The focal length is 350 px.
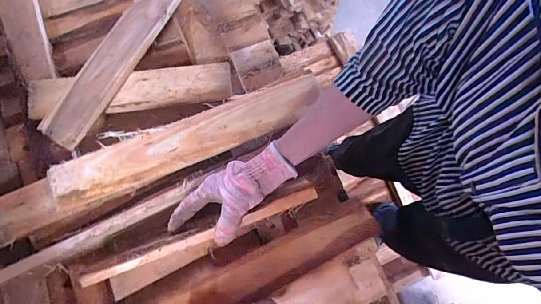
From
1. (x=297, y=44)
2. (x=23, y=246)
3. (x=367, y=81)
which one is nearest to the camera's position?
(x=367, y=81)

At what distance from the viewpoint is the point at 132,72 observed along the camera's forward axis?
0.589m

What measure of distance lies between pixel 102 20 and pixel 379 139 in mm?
604

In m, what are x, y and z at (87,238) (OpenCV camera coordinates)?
(-0.252, 0.119, 0.485)

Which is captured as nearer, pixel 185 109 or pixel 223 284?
pixel 223 284

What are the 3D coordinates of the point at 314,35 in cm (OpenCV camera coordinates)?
(22.4, -59.6, 178.5)

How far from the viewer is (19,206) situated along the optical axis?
499mm

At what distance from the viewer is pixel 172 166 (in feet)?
1.641

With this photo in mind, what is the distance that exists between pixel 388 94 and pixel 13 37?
0.641 metres

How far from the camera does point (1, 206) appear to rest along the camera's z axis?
1.629 feet

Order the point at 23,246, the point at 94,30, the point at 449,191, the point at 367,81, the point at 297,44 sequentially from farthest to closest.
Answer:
1. the point at 297,44
2. the point at 94,30
3. the point at 23,246
4. the point at 449,191
5. the point at 367,81

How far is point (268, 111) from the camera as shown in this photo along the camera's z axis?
1.718 ft

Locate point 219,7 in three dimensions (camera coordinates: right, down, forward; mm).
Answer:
(-101, -284, 684)

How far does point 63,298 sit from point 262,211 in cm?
36.1

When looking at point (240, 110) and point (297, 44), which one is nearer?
point (240, 110)

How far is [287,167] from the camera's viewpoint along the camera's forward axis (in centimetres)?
45.9

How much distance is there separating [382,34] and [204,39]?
1.179 ft

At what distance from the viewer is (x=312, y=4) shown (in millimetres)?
1452

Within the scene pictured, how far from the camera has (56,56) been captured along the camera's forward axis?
0.660 meters

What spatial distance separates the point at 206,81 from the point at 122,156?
18.6cm

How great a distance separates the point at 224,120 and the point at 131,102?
177 mm

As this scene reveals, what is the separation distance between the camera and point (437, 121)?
1.718 feet
